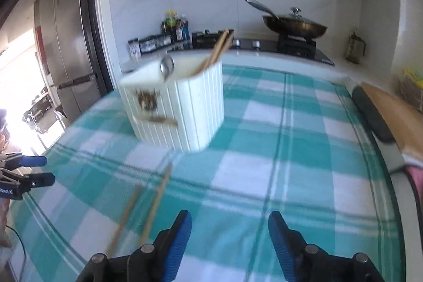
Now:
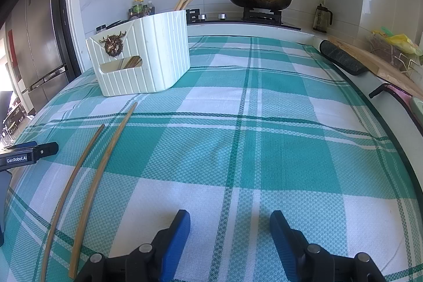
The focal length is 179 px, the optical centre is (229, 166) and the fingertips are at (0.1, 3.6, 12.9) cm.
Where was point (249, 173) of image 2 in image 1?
[266, 260]
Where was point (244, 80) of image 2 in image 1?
[275, 148]
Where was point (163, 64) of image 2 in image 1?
[198, 129]
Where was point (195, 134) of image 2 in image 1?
[226, 217]
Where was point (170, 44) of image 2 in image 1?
[205, 105]
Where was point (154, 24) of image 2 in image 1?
[190, 91]
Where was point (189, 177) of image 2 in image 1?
[220, 257]
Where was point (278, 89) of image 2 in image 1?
[305, 162]
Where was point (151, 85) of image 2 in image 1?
[186, 147]
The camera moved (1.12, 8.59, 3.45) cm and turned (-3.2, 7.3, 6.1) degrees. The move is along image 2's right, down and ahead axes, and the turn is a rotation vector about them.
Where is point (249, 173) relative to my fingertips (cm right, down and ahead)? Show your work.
Match in image 1: (266, 260)
Lens distortion: too large to triangulate
Depth ≈ 15.0 cm
Right of the camera = (x − centre x) × depth / focal length = (249 − 229) × 15.0 / 179 = 1.7 cm
Down from the camera = (y − centre y) × depth / focal length = (173 − 166) × 15.0 / 179 = 0.6 cm
Offset = (right, down, depth) − fingertips = (1.7, 0.6, 15.0) − (0.1, 3.6, 12.9) = (1.6, -3.0, 2.1) cm
Between the fingers? no
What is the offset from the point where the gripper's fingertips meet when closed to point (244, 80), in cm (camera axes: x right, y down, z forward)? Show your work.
Match in image 1: (275, 148)
Lens distortion: too large to triangulate
Depth ≈ 26.8 cm
Right of the camera ≈ 2.5 cm
Down from the camera ≈ -14.1 cm
Offset = (right, down, depth) − fingertips = (2.5, -14.1, 26.8) − (0.1, 3.6, 12.9) = (2.4, -17.7, 13.9) cm
Between the fingers? no
